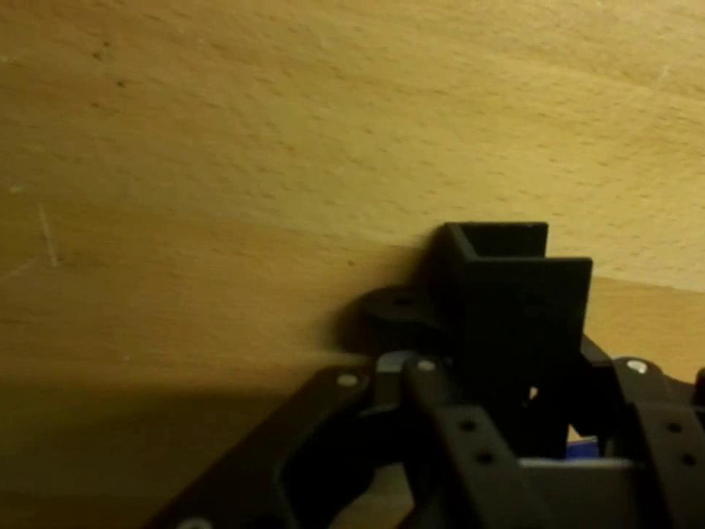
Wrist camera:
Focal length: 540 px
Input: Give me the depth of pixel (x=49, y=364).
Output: 16.3 cm
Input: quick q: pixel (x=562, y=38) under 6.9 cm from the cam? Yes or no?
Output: no
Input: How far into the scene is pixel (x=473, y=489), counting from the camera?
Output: 7.8 cm
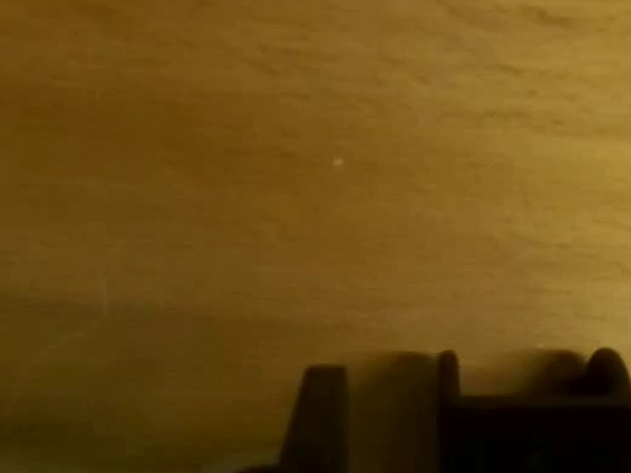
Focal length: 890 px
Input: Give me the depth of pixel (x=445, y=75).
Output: 20.4 cm
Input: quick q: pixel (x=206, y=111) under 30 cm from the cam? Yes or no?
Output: yes
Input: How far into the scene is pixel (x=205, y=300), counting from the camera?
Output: 23.8 cm
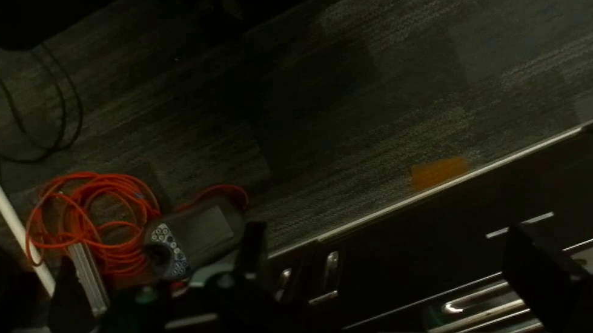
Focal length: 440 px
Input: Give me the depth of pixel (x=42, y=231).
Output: 129.1 cm
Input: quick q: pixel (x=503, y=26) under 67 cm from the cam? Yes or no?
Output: no
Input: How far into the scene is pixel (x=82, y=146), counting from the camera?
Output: 123.5 cm
